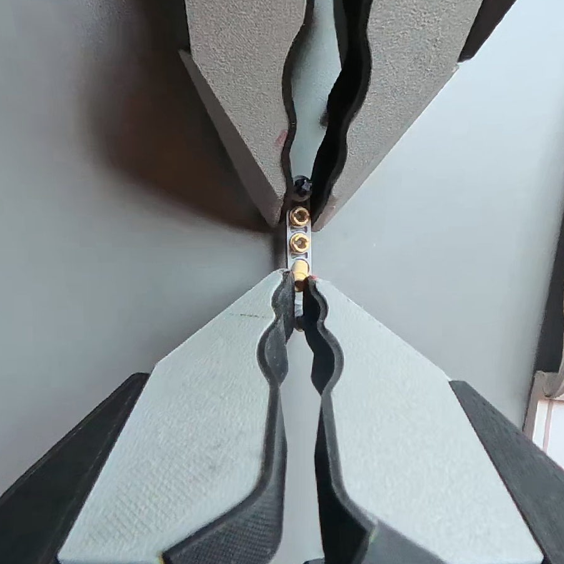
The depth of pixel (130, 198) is 161 mm.
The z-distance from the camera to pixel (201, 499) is 70 mm.
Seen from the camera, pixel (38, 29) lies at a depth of 153 mm.
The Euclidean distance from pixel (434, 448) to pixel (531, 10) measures 163 mm.
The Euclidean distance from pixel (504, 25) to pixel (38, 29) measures 145 mm.
